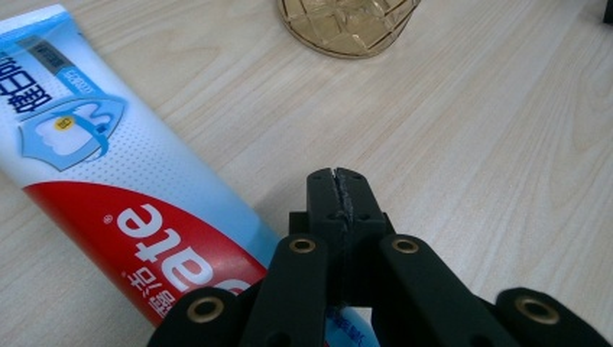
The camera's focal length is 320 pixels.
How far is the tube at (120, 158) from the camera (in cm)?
9.3
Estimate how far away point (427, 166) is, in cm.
14.4
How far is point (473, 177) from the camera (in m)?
0.147
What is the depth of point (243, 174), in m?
0.126
